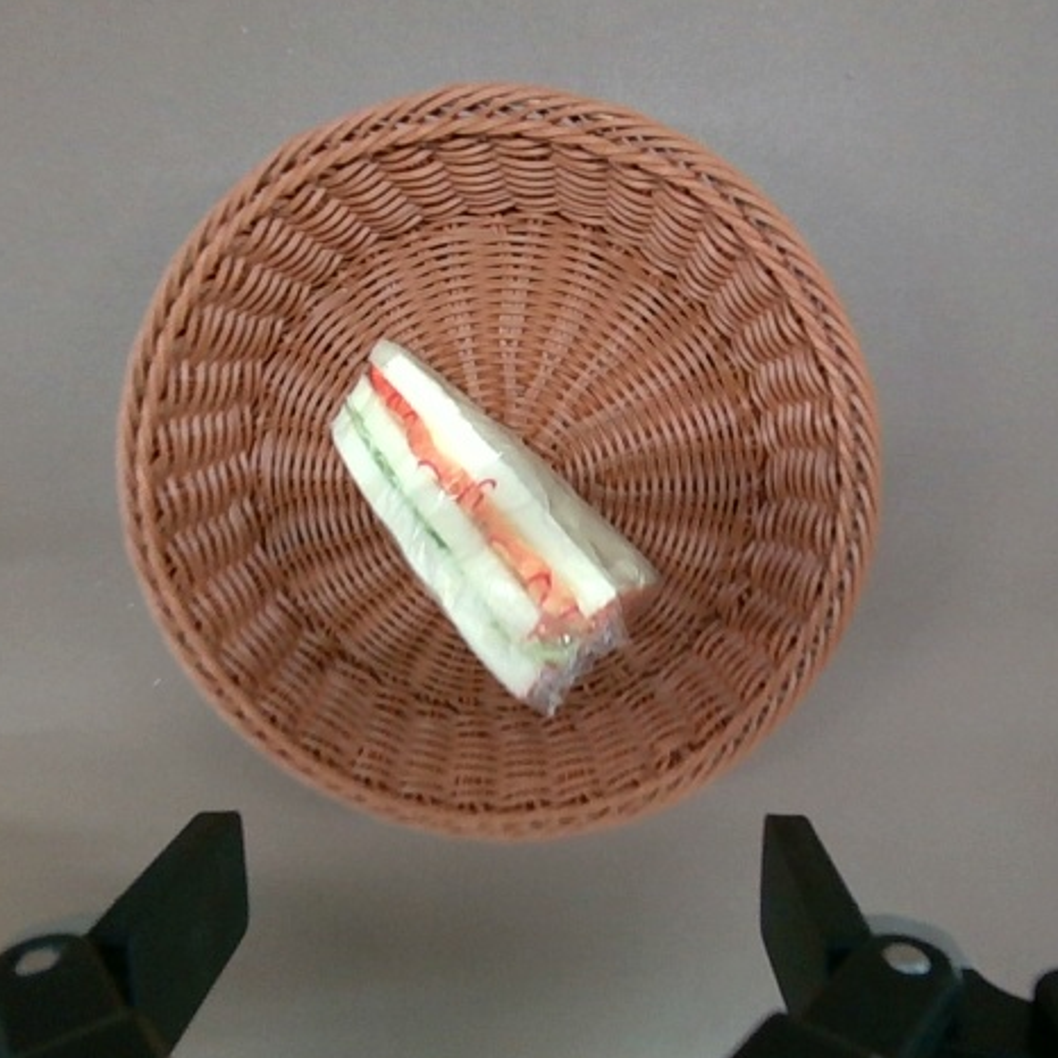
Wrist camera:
the basket how wide
I need it in centimeters. Roughly is fine. Spell it out. Answer: twenty-nine centimetres
Depth of the basket from the viewer? I need it in centimeters. Roughly is fine. Spell it out. Answer: thirty-six centimetres
